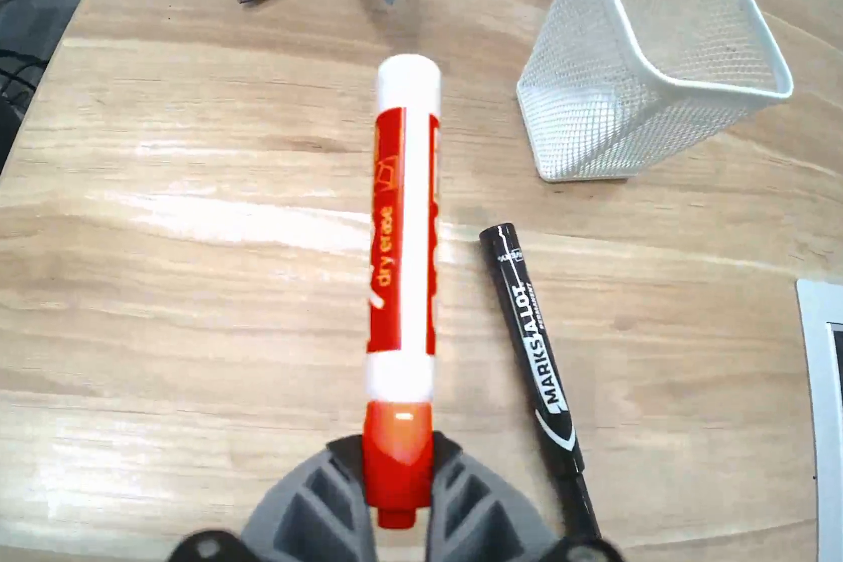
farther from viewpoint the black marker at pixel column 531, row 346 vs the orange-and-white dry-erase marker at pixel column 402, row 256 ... the black marker
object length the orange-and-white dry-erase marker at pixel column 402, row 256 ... 4.6 in
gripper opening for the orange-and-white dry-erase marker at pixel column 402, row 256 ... 0.6 in
